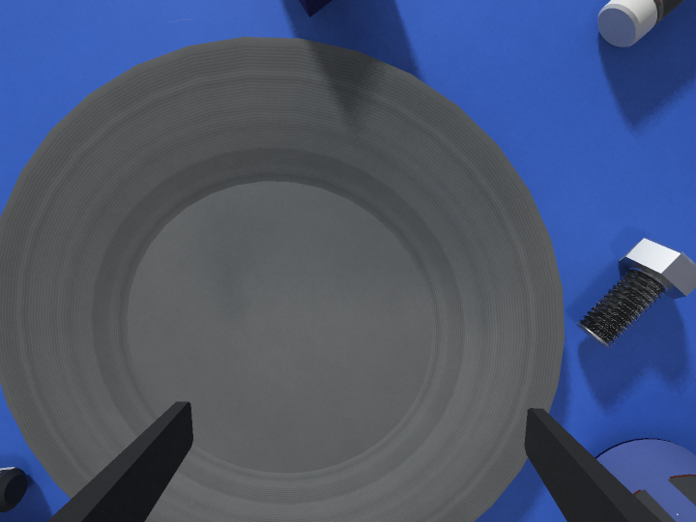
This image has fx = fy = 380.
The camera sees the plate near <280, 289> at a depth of 175 mm.
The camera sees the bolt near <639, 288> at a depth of 158 mm.
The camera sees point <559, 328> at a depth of 161 mm.
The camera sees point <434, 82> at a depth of 162 mm.
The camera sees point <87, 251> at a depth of 168 mm.
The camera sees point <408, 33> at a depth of 159 mm.
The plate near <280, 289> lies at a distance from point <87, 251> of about 85 mm.
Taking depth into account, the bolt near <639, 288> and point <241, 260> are 169 mm apart.
